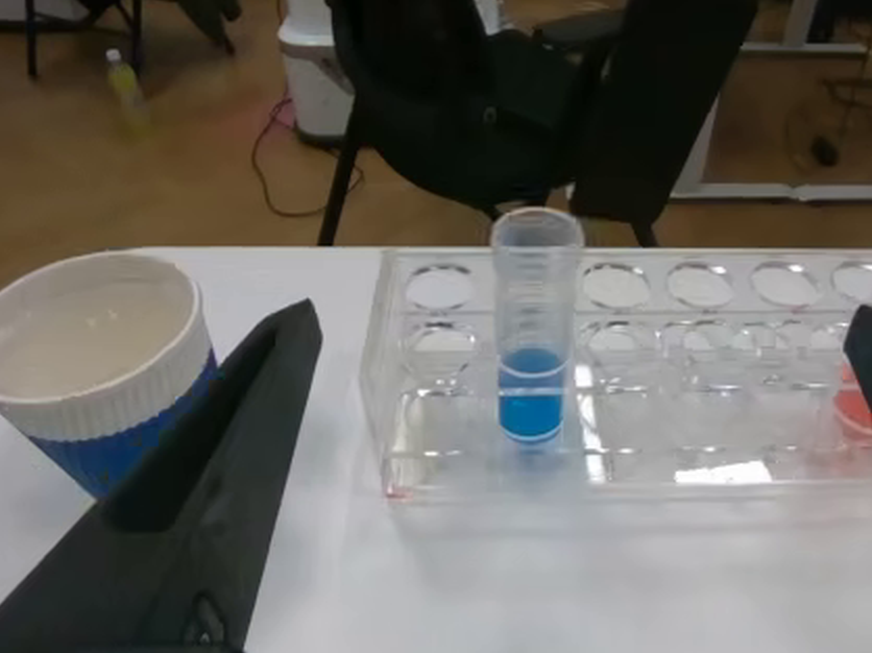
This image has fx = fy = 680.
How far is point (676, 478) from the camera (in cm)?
29.6
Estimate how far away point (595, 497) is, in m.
0.29
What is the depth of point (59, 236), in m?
1.56
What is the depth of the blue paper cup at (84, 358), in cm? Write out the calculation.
Physical size ≈ 7.4 cm
Endpoints: (15, 428), (176, 267)
Apparent size = √((176 − 15)² + (428 − 267)²) = 228 px
Distance = focal length × physical size / apparent size = 680 × 7.4 / 228 = 22.1 cm
